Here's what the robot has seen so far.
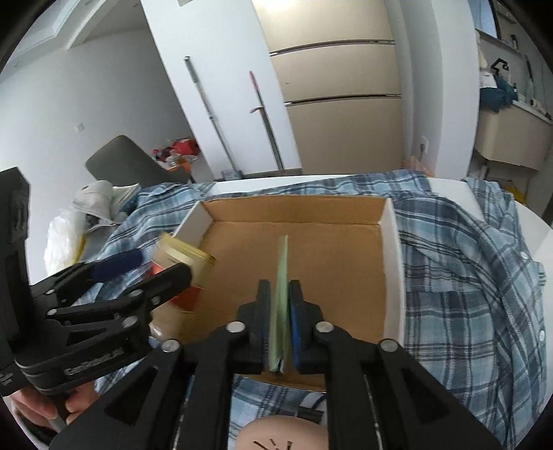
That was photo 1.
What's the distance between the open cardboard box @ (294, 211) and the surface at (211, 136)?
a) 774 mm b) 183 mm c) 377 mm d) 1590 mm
d
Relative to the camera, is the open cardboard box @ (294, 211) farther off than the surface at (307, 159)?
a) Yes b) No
b
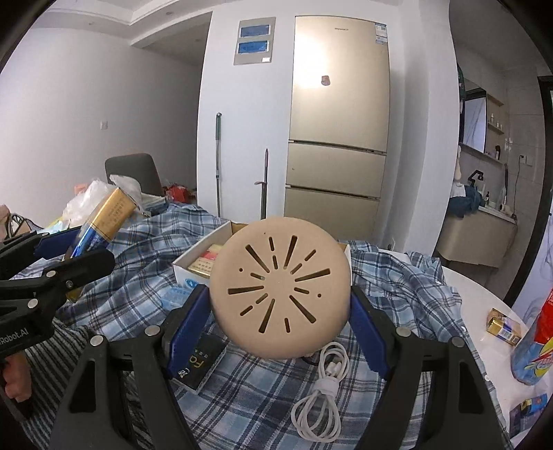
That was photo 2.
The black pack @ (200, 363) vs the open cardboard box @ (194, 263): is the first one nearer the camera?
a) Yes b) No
a
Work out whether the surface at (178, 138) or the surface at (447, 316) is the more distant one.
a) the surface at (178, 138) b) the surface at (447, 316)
a
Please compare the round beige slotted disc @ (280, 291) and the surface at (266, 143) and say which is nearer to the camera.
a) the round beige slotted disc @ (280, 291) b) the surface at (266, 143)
a
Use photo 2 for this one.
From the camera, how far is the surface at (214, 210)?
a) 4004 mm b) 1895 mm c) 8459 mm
b
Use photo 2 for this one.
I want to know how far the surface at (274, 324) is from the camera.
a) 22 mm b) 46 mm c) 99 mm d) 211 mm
c
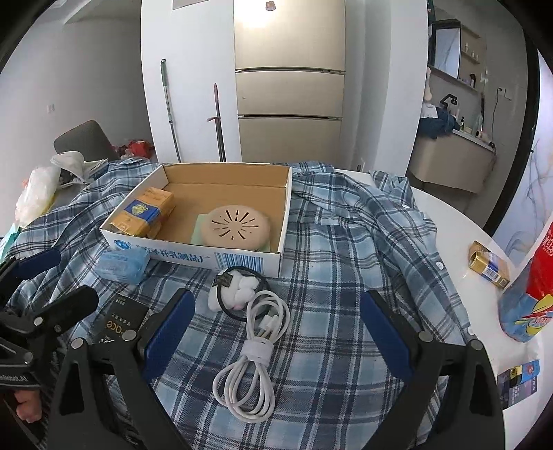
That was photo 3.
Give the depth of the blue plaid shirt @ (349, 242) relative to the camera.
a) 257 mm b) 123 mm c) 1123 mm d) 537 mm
a
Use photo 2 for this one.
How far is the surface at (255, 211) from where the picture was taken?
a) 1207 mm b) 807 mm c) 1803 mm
c
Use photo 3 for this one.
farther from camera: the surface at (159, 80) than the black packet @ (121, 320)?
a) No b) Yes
b
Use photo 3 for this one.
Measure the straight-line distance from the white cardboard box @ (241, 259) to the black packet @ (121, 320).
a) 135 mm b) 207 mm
a
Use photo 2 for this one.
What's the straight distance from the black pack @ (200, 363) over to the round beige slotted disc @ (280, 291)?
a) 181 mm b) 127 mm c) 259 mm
b
